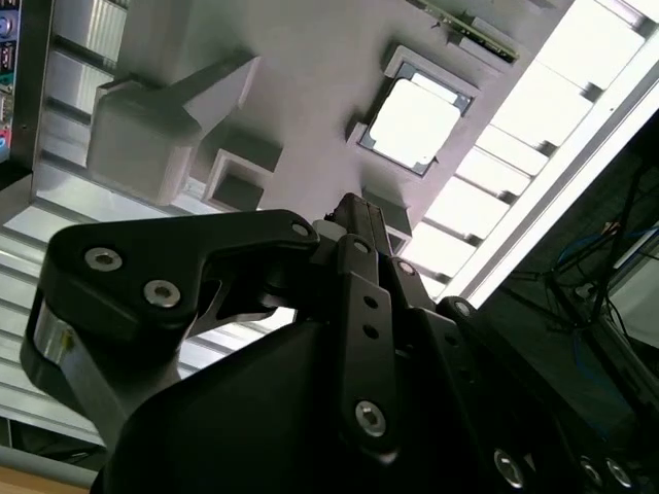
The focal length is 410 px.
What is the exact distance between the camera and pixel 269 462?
0.194 feet

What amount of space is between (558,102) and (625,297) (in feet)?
3.963

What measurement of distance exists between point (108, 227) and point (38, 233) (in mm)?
292

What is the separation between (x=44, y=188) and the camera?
29.4 centimetres

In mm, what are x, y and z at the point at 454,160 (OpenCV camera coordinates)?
(82, -55, 266)

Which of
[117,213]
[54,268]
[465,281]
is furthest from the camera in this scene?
[465,281]

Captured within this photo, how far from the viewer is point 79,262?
72 millimetres

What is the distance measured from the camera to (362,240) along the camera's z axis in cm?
12.6

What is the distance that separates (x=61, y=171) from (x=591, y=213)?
51.78 inches

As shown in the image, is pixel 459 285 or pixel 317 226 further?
pixel 459 285

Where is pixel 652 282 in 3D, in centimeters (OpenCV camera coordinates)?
(92.4, 11.1, 114.9)

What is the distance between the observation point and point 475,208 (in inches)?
11.45

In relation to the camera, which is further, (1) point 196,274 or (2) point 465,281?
(2) point 465,281

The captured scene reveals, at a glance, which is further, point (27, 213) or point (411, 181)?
point (27, 213)

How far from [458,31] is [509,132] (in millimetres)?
78

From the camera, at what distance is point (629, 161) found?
1.099 m

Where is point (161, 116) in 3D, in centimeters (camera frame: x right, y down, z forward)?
(-5.0, -3.8, 12.2)

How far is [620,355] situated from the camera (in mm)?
937

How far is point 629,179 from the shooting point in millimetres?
1124

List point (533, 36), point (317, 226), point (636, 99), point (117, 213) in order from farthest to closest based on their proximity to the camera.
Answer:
point (117, 213) > point (636, 99) > point (533, 36) > point (317, 226)

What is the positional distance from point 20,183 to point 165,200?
0.193m

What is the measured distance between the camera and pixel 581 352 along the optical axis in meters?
1.485

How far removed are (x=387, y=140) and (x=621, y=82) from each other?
0.476 feet
